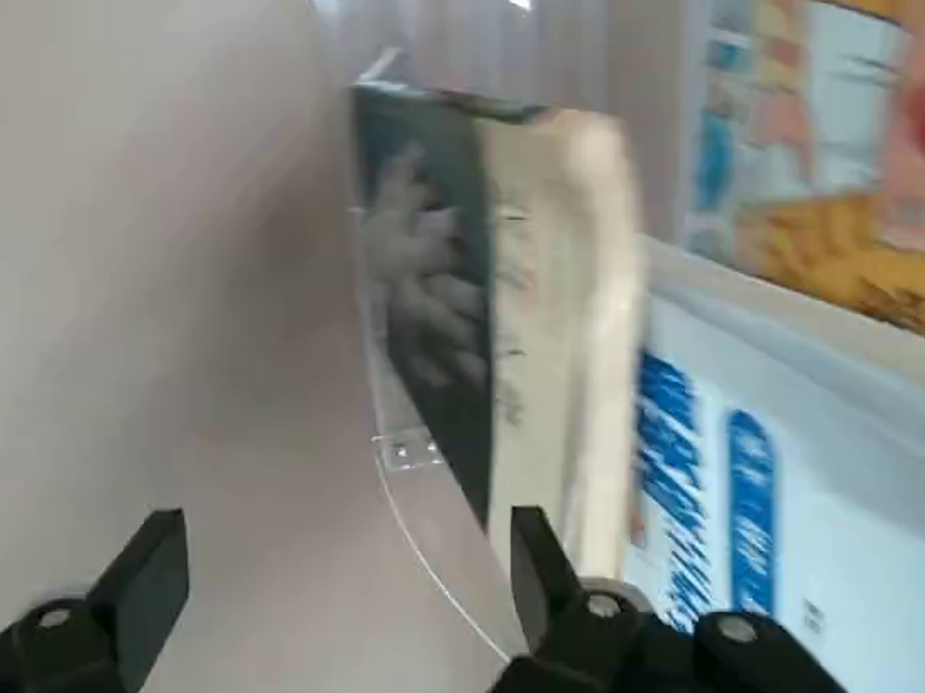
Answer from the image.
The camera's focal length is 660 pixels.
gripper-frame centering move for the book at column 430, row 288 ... Right 2.6 cm, then up 4.0 cm.
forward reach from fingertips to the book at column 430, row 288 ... 13.5 cm.
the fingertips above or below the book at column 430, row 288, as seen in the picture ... Below.
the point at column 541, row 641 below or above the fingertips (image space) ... Below.
